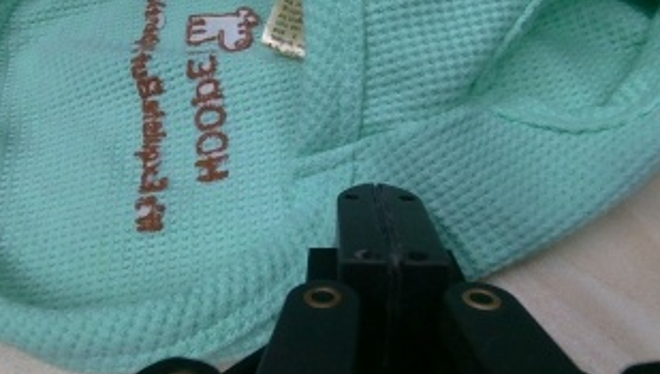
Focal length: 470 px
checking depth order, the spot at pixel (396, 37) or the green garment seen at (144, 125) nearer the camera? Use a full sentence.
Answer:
Between the spot at pixel (396, 37) and the green garment seen at (144, 125), the lens is nearest to the spot at pixel (396, 37).
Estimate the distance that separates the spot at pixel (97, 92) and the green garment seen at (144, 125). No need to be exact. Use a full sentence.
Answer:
The real-world distance between the spot at pixel (97, 92) and the green garment seen at (144, 125) is approximately 1 inch.
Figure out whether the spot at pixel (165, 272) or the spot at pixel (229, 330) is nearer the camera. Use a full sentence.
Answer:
Between the spot at pixel (165, 272) and the spot at pixel (229, 330), the nearer to the camera turns out to be the spot at pixel (229, 330).
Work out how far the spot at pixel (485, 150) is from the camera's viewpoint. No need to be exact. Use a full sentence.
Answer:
The estimated depth of the spot at pixel (485, 150) from the camera is 4 inches.
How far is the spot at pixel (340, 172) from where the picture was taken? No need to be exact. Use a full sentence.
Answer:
The distance from the camera to the spot at pixel (340, 172) comes out to 4 inches.
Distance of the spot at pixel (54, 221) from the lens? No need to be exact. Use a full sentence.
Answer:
In camera coordinates, the spot at pixel (54, 221) has a depth of 5 inches.
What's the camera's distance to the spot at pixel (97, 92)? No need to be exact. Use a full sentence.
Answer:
The spot at pixel (97, 92) has a depth from the camera of 6 inches.
